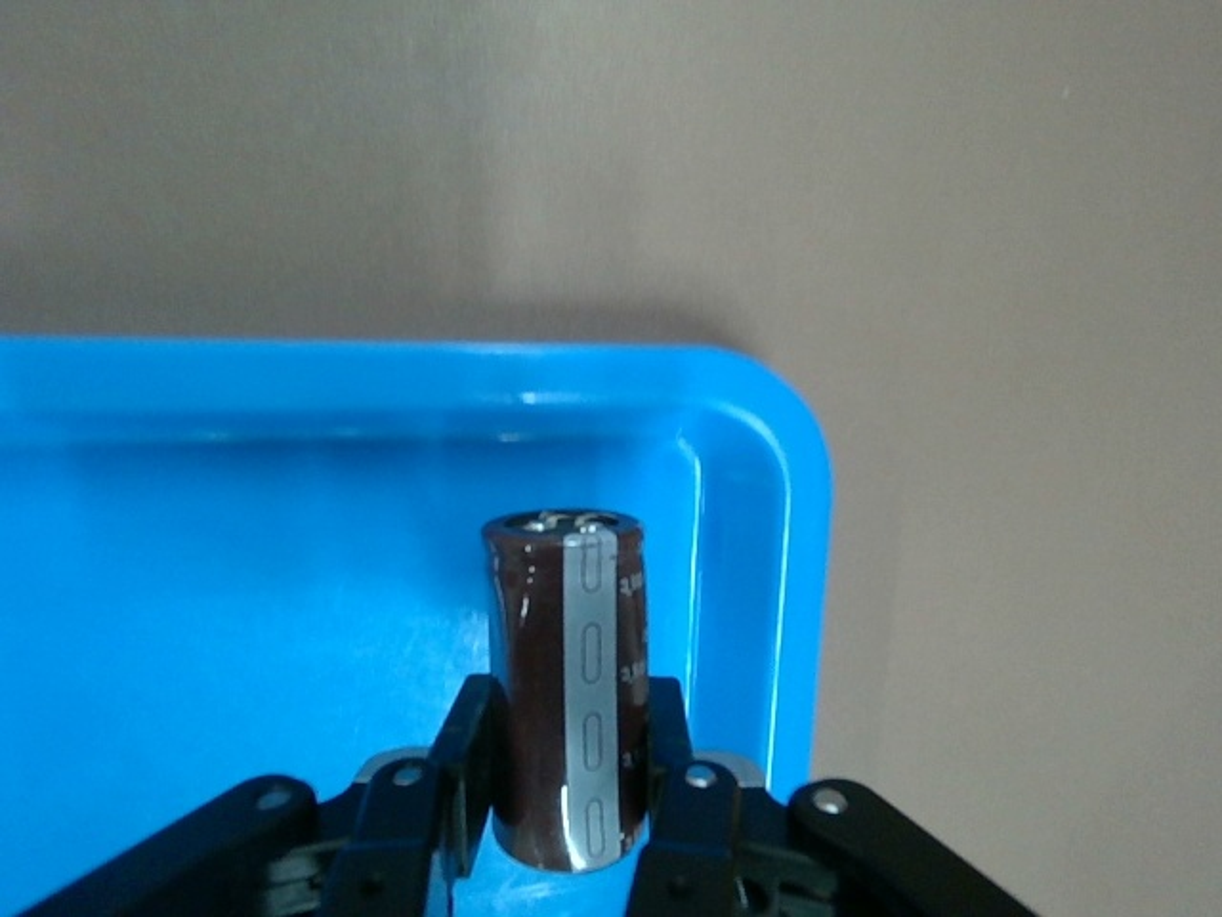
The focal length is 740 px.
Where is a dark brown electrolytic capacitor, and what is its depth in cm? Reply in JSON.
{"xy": [566, 564], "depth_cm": 12.2}
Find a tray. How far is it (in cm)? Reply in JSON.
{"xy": [243, 577], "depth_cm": 18.0}
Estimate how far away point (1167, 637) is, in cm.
26.0
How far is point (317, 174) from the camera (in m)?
0.17
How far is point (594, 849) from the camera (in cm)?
12.5
